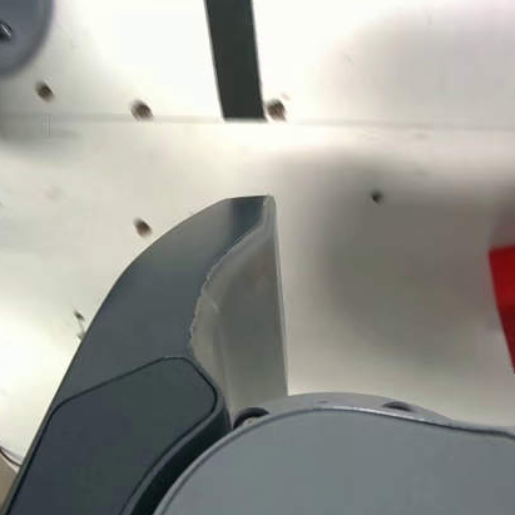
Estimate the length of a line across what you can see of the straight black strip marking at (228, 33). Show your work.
Physical span ≈ 1.9 cm
Edge pixels: (210, 36), (255, 29)
Span in pixels = √((255 − 210)² + (36 − 29)²) = 46 px
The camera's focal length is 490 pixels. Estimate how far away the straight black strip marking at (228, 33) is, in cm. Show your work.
Distance from the camera = focal length × physical span / span in pixels = 490 × 1.9 / 46 = 20.2 cm
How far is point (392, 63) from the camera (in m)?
0.186
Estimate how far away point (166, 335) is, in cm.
8.0
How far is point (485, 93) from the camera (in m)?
0.183
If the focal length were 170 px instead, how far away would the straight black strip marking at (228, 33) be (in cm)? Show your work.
Distance from the camera = focal length × physical span / span in pixels = 170 × 1.9 / 46 = 7.0 cm
